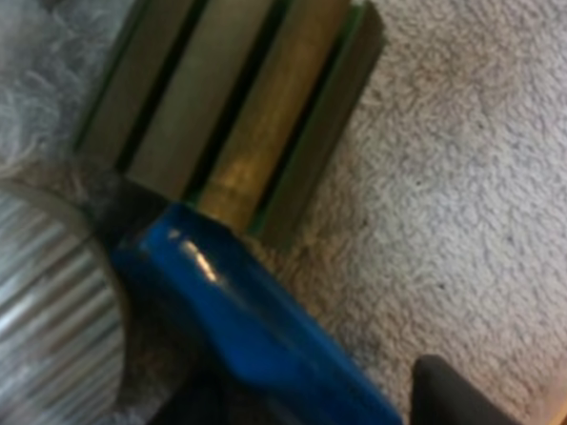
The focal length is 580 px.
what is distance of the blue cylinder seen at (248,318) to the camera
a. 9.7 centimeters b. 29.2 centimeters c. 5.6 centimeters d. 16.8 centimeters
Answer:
a
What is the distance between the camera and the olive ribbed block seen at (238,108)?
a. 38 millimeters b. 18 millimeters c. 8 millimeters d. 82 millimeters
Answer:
d
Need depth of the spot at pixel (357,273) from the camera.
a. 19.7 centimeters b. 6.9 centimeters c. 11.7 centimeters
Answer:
c
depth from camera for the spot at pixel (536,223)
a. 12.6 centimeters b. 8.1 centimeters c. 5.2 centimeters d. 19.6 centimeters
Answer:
a
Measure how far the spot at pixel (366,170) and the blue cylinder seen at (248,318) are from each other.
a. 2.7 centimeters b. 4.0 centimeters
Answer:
b
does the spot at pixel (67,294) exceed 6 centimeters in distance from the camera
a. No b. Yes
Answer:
b
